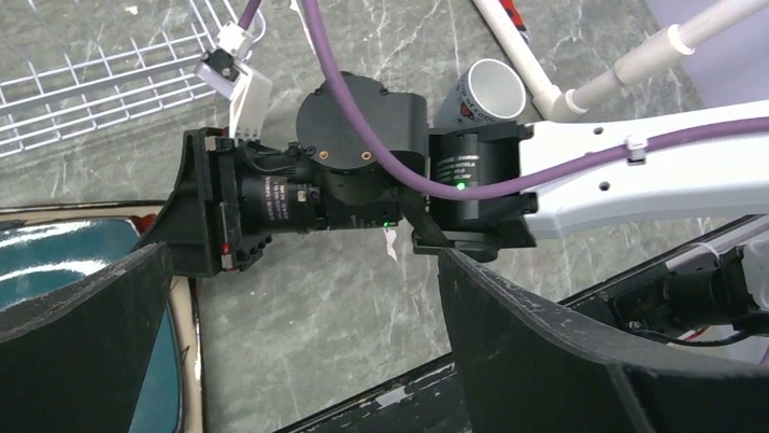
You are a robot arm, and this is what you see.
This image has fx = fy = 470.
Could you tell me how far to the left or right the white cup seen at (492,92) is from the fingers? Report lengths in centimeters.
18.1 cm to the right.
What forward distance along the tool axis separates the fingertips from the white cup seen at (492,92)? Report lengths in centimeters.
Roughly 31.8 cm.
